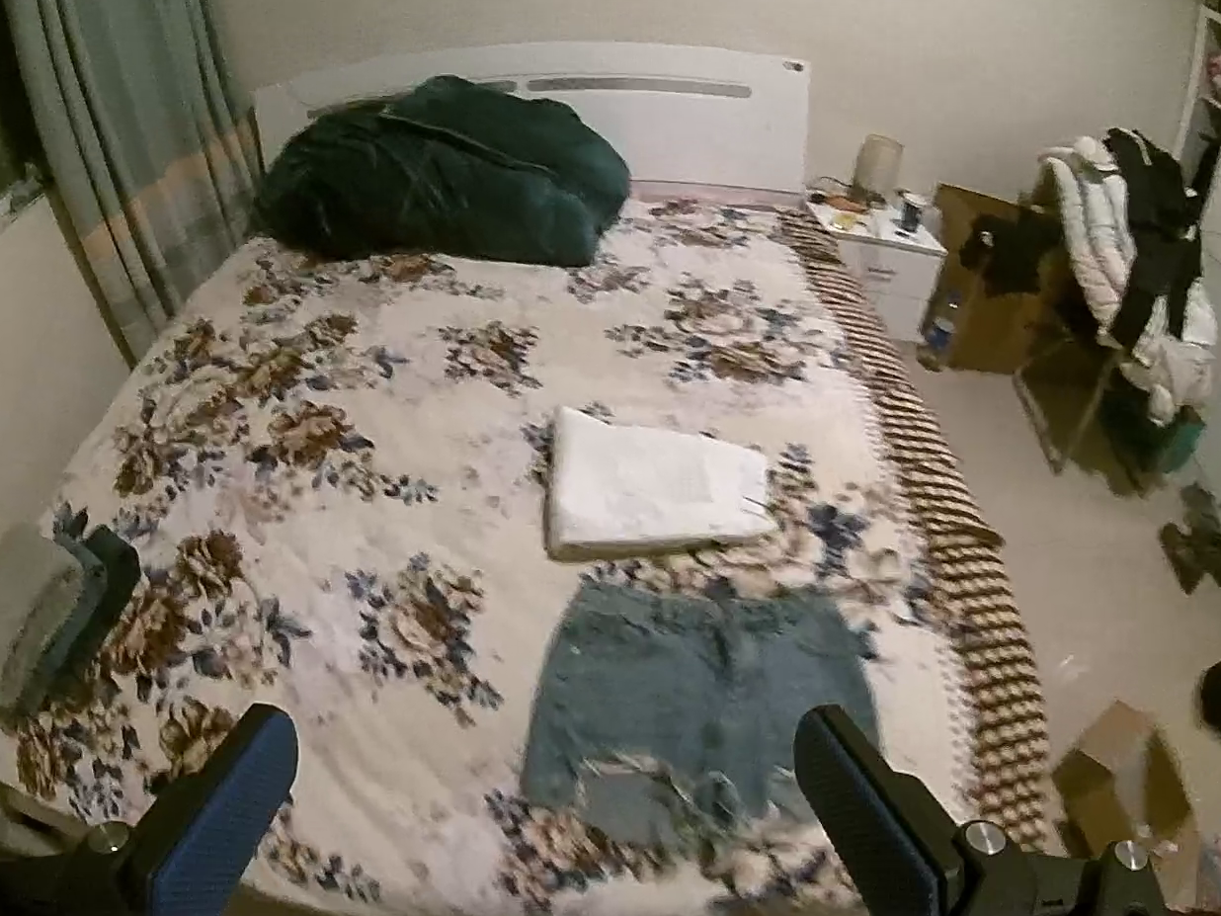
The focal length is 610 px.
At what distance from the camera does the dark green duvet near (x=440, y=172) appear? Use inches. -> about 50 inches
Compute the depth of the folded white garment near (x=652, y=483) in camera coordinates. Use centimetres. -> about 86 centimetres
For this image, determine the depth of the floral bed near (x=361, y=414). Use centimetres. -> about 103 centimetres
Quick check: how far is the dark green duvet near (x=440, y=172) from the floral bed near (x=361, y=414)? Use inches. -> about 28 inches
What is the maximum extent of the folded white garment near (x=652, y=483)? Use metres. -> about 0.34 metres
